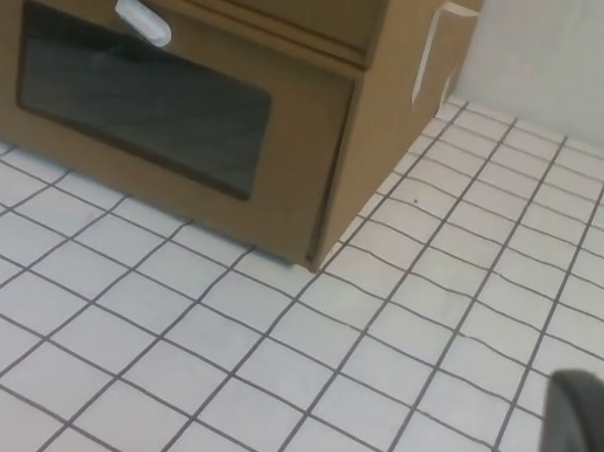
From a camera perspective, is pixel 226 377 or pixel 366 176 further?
pixel 366 176

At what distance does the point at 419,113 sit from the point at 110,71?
0.842 ft

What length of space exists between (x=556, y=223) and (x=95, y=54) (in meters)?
0.36

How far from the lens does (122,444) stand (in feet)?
1.30

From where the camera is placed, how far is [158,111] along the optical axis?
1.746ft

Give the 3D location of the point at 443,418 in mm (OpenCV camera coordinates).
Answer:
(78, 106, 454)

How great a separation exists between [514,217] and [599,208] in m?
0.09

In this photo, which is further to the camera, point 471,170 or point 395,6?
point 471,170

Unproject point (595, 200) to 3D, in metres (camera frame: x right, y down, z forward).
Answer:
(0.240, -0.020, 0.690)

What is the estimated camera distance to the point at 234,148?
1.697 feet

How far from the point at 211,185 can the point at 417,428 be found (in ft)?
0.67

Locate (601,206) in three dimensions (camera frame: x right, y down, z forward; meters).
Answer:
(0.244, -0.016, 0.684)

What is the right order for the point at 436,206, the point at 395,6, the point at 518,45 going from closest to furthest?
the point at 395,6 → the point at 436,206 → the point at 518,45

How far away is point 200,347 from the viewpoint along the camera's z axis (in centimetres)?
46.3

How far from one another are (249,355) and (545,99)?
0.44 metres

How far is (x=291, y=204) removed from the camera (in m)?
0.52

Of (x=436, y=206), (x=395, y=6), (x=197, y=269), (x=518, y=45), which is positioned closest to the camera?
(x=395, y=6)

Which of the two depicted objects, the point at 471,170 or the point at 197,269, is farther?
the point at 471,170

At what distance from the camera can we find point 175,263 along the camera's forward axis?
1.703 feet

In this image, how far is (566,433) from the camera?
0.334 ft

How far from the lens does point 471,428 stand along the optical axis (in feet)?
1.48

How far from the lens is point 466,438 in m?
0.45

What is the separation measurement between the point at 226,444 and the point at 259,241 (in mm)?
162
